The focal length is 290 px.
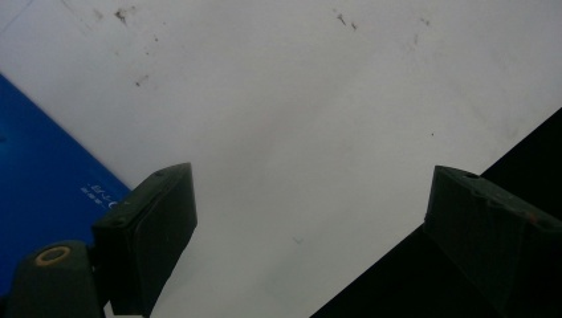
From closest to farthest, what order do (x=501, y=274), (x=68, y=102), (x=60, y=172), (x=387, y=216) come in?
(x=501, y=274)
(x=60, y=172)
(x=68, y=102)
(x=387, y=216)

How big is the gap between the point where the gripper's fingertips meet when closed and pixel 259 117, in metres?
0.101

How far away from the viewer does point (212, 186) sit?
211mm

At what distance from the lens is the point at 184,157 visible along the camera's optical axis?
20.5 centimetres

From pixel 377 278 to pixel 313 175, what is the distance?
153mm

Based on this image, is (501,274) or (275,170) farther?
(275,170)

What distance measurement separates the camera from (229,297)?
23.1 cm

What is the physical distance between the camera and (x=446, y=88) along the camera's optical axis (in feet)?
0.692

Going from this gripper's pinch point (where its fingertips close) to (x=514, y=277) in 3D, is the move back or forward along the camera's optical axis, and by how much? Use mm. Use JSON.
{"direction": "back", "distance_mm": 50}

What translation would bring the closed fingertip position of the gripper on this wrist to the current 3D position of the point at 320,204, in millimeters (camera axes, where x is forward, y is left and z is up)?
(107, -20, -27)

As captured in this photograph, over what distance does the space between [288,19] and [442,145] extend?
14.7 cm

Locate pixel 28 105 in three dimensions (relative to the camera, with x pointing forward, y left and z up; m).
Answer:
(0.182, 0.162, 0.035)

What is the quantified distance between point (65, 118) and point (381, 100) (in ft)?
0.719

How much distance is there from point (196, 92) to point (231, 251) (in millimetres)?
121

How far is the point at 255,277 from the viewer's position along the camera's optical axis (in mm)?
229

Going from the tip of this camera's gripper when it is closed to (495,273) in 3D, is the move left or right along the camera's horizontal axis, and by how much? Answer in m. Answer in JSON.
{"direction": "right", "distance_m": 0.042}

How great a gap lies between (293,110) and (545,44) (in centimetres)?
19.3

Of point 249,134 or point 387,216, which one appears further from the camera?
point 387,216

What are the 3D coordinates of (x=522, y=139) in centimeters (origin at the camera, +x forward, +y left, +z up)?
(23.2, -19.7, 1.6)

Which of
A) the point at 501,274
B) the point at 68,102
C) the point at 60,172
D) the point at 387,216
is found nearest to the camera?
the point at 501,274

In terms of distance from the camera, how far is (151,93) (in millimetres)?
194

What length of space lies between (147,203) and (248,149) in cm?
13.8

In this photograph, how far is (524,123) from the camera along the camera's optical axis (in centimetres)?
22.2

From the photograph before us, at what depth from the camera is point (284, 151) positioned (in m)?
0.210

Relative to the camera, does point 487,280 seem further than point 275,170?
No

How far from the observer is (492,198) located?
2.83 inches

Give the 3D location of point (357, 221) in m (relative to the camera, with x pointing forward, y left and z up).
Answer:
(0.226, -0.060, -0.049)
